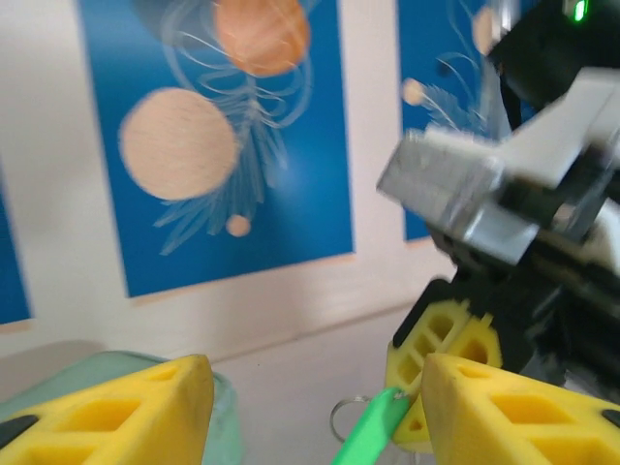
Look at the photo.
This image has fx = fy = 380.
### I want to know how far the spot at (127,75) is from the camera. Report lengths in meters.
About 0.552 m from the camera.

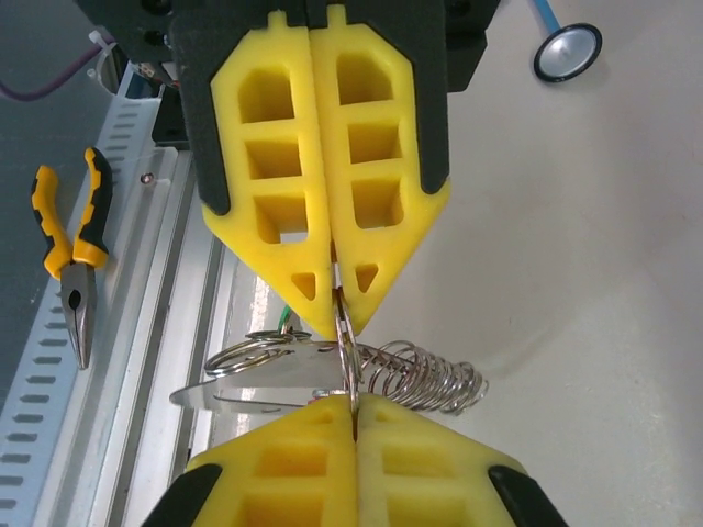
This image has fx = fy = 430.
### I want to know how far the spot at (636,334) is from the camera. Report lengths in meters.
About 0.237 m from the camera.

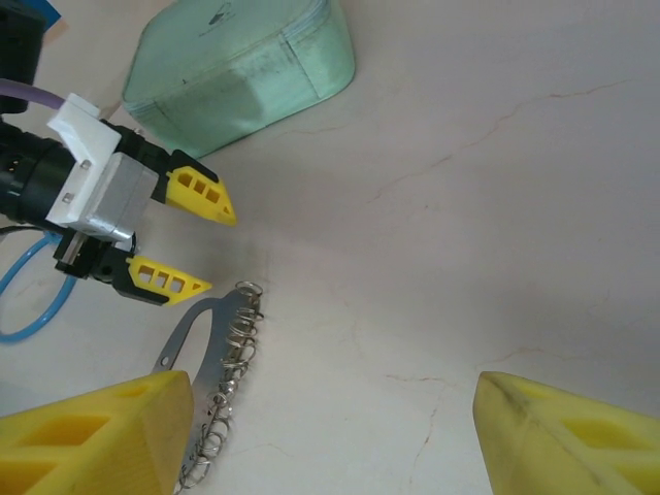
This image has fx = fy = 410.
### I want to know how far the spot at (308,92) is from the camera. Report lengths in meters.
About 0.430 m from the camera.

